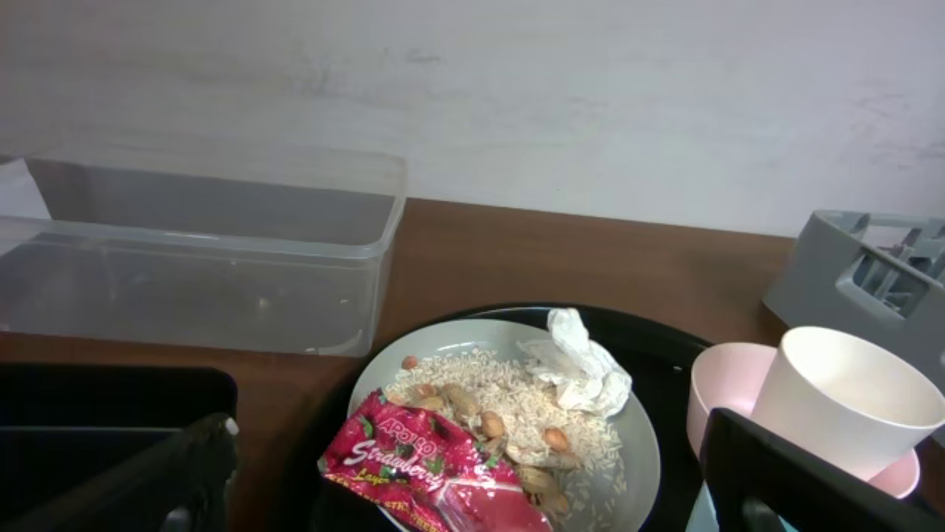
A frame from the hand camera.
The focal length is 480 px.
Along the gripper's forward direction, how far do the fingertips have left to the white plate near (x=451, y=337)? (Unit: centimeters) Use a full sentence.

For the fingertips to be even with the white plate near (x=451, y=337), the arm must advance 22.8 centimeters.

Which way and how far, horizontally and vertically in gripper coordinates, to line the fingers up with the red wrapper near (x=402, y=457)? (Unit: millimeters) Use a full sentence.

The sideways and vertical offset from the gripper's axis to the red wrapper near (x=402, y=457) is 35 millimeters to the left and 121 millimeters down.

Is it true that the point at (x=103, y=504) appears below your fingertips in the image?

Yes.

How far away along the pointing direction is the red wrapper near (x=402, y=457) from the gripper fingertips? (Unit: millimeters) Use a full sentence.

Along the gripper's pointing direction, the red wrapper near (x=402, y=457) lies ahead of the fingertips by 105 millimeters.

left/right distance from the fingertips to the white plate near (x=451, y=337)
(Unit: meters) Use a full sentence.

Relative to the jaws, the side-to-side position of the white plate near (x=451, y=337) is 0.017 meters to the left.

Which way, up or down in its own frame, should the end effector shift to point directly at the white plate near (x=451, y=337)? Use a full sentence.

To aim directly at the white plate near (x=451, y=337), the end effector must shift, in its own frame, down.

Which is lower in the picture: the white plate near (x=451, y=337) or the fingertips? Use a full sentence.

In the picture, the fingertips appear lower than the white plate near (x=451, y=337).

